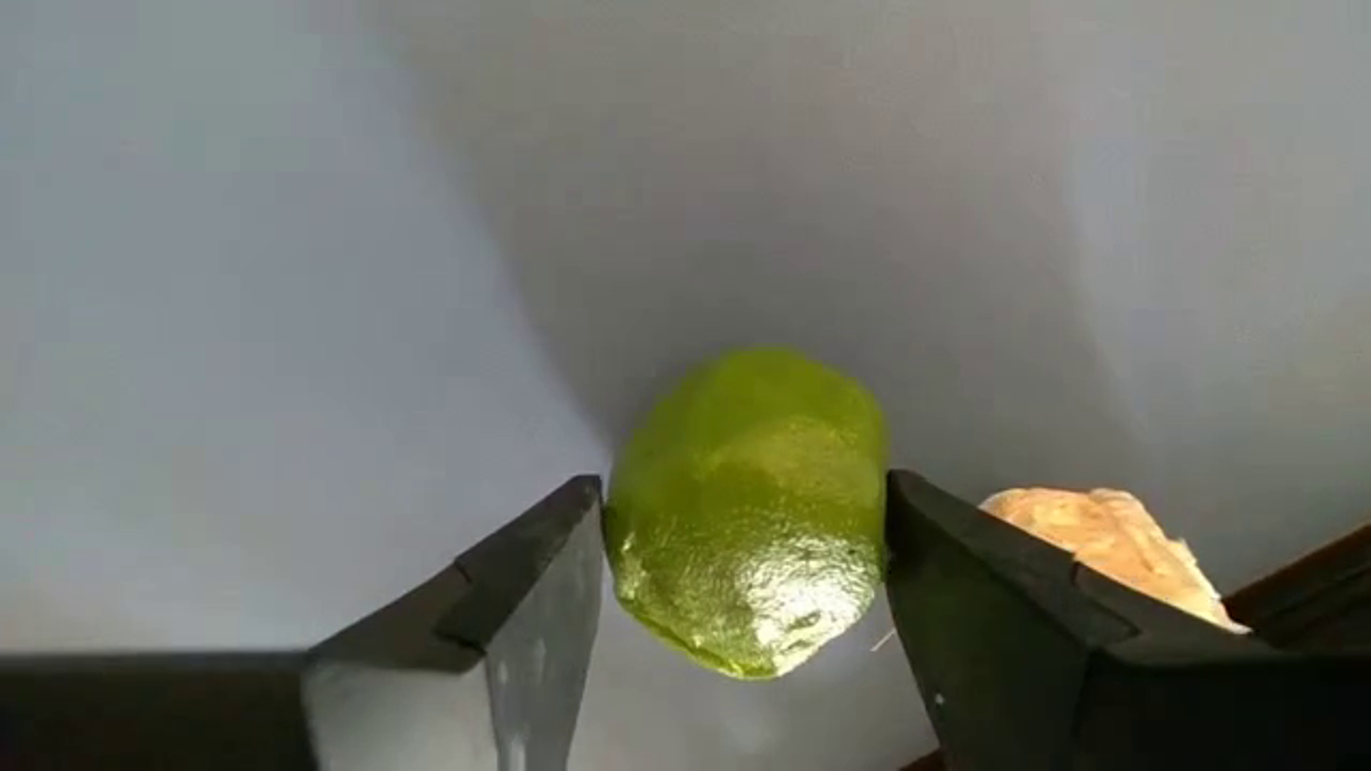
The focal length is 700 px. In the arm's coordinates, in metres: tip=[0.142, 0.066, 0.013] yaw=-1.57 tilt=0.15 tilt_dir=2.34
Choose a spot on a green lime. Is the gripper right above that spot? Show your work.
Green lime: at (750, 515)
Spot straight below the gripper: (751, 507)
Gap right in the picture ≈ 0.000 m
Gap up in the picture ≈ 0.007 m
Picture right, in the arm's axes = (cos(yaw), sin(yaw)) = (cos(-1.57), sin(-1.57)) = (0.001, -1.000)
Picture up, in the arm's axes = (-sin(yaw), cos(yaw)) = (1.000, 0.001)
Move = gap right × picture right + gap up × picture up = 0.000 × (0.001, -1.000) + 0.007 × (1.000, 0.001) = (0.007, 0.000) m
Goal = tip + move = (0.142, 0.066) + (0.007, 0.000) = (0.149, 0.066) m
Length of the move = √(0.007² + 0.000²) = 0.007 m
Lined up (within 0.02 m)? 0.007 < 0.02, so yes
